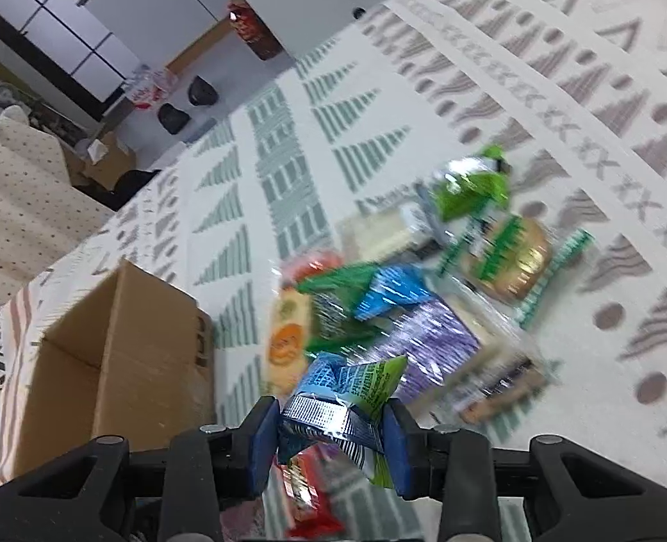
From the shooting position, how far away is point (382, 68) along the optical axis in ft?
1.543

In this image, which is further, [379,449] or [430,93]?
[430,93]

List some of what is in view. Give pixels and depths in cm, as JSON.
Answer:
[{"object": "box", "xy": [120, 364], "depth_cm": 28.6}, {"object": "red wrapper", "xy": [312, 502], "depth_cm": 24.7}]

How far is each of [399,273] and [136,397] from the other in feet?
0.605

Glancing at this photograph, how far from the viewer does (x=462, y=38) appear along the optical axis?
41.9 cm

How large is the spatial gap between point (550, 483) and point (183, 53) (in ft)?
9.426

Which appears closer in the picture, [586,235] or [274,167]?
[586,235]

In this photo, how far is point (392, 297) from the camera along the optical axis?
272 mm

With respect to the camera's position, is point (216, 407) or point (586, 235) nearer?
point (586, 235)

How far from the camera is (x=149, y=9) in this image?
7.366 ft

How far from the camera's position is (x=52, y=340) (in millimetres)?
401

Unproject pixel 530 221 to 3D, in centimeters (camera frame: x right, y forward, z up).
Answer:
(11.2, 25.5, 2.9)

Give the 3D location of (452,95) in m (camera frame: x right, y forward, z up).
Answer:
(0.103, 0.386, 0.153)

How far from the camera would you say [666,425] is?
17.1cm

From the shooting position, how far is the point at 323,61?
0.558 meters

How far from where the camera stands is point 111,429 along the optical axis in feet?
0.827

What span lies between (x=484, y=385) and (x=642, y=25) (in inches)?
12.64

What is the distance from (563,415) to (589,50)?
0.946 feet
